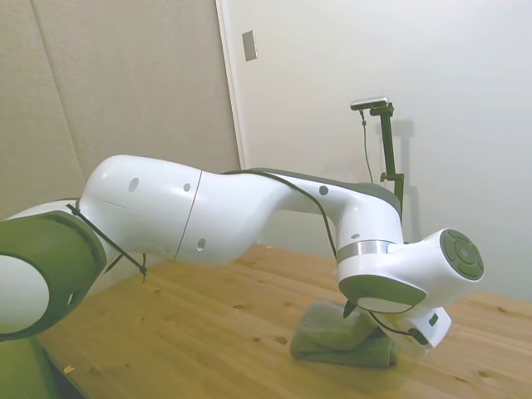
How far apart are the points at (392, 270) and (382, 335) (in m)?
0.268
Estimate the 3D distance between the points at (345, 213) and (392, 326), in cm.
23.7
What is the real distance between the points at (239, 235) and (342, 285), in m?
0.167
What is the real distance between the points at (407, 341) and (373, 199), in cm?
26.4
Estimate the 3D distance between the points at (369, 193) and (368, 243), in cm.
8.2
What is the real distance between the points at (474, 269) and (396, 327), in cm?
21.1
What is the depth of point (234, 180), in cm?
37.9
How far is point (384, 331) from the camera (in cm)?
59.5
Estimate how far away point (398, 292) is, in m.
0.402
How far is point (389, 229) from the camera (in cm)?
43.9
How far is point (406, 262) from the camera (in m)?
0.402
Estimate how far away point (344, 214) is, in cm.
47.2
